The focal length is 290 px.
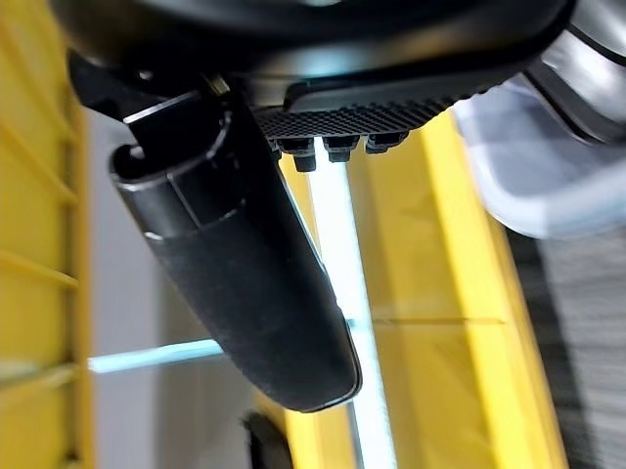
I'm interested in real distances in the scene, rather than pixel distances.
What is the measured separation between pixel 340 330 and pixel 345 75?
2.63 inches

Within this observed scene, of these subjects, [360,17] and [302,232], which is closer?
[360,17]

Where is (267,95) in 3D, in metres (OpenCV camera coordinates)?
(-0.009, -0.031, 0.061)

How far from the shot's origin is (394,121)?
0.240 feet

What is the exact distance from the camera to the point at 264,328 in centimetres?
7.5

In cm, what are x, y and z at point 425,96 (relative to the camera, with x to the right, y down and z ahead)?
(2.4, -3.1, 6.2)

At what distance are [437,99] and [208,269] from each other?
6.1cm

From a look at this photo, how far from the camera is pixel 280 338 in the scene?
7.7cm

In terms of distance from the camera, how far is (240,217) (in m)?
0.060

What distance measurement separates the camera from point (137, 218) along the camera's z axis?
5.9 centimetres

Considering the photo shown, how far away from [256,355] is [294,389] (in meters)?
0.019

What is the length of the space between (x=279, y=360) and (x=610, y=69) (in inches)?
14.56

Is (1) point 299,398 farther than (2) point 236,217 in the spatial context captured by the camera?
Yes

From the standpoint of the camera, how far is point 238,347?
7.8 centimetres

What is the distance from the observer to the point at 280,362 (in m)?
0.082

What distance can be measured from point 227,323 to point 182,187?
0.036 meters

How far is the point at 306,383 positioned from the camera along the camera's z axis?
0.088 m

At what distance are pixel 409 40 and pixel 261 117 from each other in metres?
0.036

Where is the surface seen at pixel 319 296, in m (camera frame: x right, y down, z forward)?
(0.002, 0.014, 0.079)

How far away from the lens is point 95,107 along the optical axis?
0.177 feet
